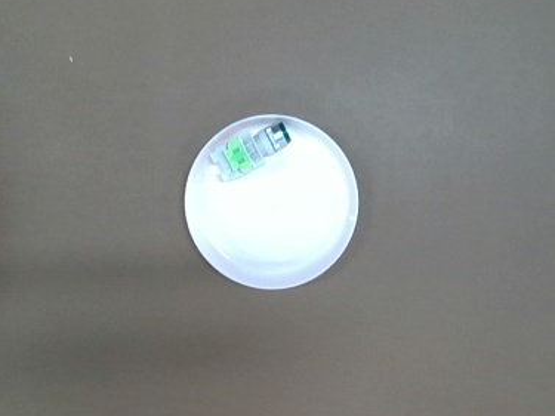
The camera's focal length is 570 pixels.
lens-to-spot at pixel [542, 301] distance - 0.631 m
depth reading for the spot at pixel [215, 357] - 0.641 m
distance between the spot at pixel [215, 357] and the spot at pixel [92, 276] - 0.165 m
